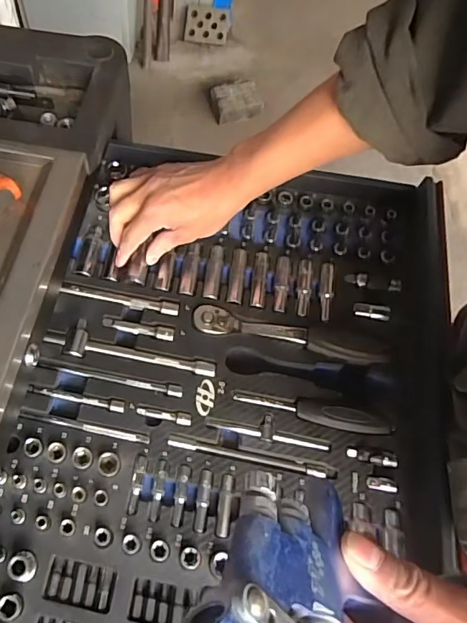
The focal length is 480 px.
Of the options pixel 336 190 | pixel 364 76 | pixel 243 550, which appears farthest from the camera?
pixel 336 190

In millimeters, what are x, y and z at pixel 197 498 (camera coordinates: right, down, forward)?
(-33, 165, 426)

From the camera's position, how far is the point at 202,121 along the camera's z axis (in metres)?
1.732

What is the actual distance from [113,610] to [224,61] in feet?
6.376

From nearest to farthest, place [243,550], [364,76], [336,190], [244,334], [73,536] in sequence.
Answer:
[243,550]
[364,76]
[73,536]
[244,334]
[336,190]

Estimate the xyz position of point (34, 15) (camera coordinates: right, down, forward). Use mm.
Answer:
(-683, -1021, 1548)

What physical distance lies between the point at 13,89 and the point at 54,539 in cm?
44.4

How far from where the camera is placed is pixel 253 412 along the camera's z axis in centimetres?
46.6

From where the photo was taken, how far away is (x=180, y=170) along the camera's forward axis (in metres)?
0.451

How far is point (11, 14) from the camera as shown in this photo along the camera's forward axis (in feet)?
5.130

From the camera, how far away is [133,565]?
0.396m

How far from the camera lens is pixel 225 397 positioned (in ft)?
1.535

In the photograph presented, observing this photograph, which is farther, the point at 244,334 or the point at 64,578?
the point at 244,334

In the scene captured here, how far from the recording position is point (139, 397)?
17.83 inches

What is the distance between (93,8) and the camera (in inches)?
63.45

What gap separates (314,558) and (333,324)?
12.63 inches

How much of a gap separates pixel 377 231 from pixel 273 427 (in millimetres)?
254

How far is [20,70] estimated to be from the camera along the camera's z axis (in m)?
0.473

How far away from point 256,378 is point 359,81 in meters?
0.266

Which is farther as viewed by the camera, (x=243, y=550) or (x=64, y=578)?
(x=64, y=578)

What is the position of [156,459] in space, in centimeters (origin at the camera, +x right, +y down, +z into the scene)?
(-7.1, 13.4, 43.1)

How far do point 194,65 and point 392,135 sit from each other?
1.740m
